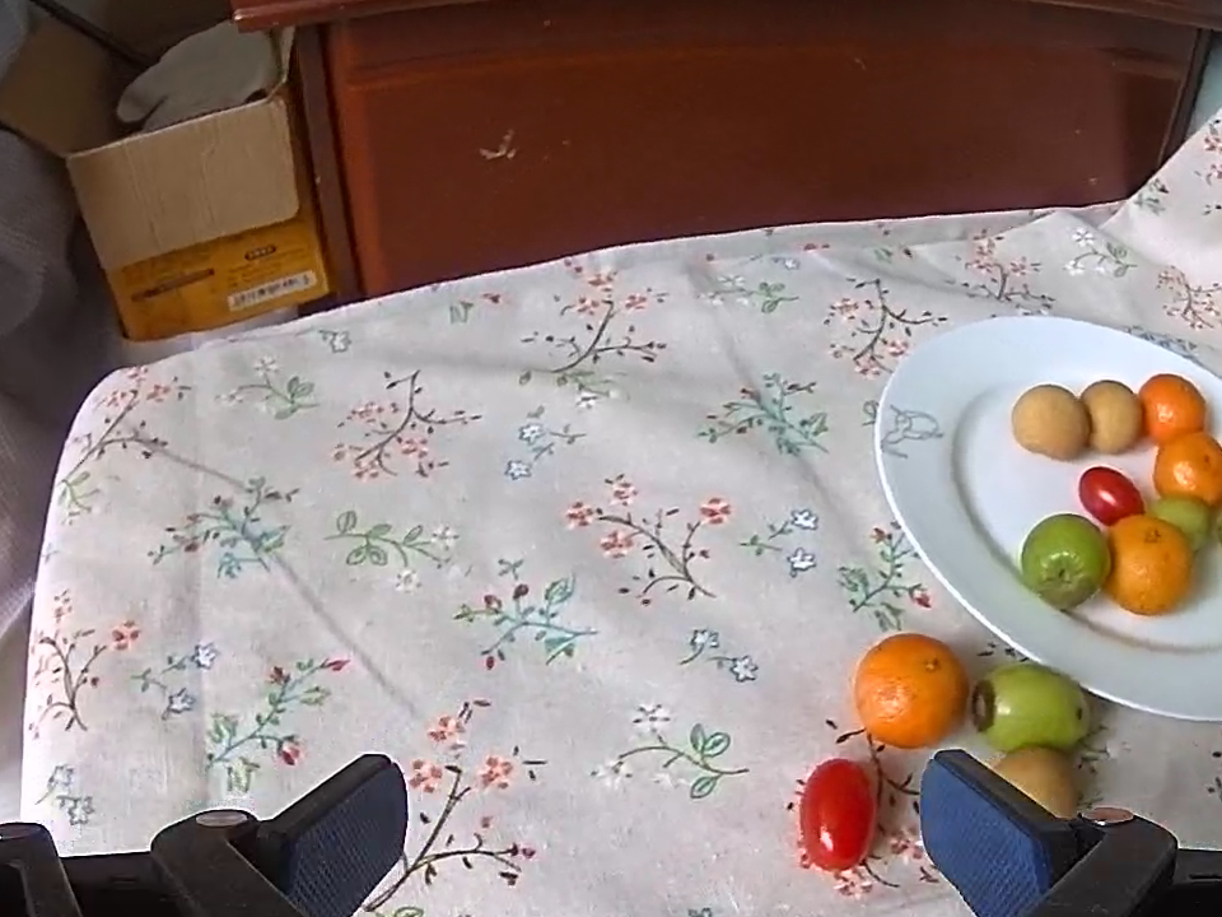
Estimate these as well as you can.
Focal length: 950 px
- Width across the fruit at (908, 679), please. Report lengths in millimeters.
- roughly 33 mm
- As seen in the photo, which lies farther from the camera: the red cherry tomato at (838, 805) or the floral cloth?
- the floral cloth
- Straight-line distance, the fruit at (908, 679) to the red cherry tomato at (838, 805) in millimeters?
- roughly 41 mm
